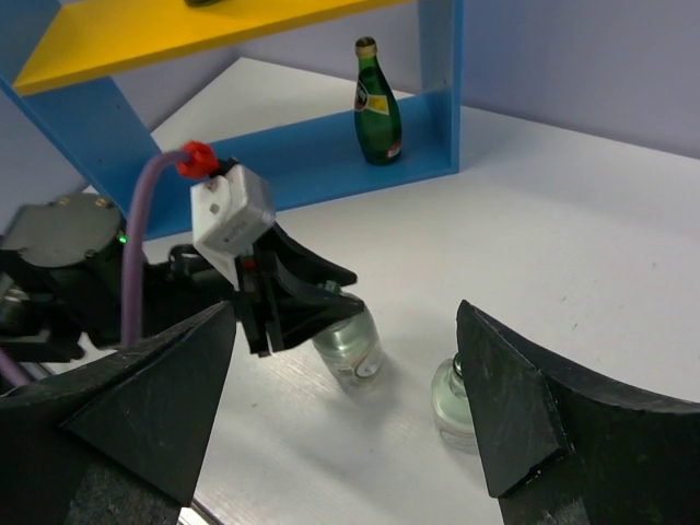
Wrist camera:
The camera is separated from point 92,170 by 57.5 cm.
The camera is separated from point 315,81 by 86.9 cm.
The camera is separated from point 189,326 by 11.7 cm.
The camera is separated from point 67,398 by 6.7 cm.
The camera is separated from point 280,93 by 86.7 cm.
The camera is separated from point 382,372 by 49.7 cm.
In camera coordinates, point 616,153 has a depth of 62.7 cm.
